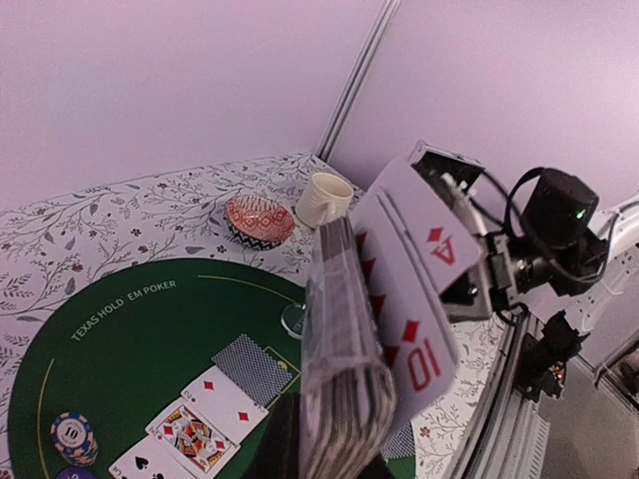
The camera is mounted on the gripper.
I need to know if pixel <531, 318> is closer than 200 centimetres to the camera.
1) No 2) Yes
2

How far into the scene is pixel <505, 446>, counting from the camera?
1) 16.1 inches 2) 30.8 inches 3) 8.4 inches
1

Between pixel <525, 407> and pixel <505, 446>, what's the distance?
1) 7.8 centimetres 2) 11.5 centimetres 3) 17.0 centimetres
2

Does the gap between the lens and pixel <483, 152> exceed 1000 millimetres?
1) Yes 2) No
2

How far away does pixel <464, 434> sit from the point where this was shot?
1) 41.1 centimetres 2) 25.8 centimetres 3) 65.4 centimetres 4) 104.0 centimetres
1

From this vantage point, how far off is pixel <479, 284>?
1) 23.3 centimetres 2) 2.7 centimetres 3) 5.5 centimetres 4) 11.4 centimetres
1

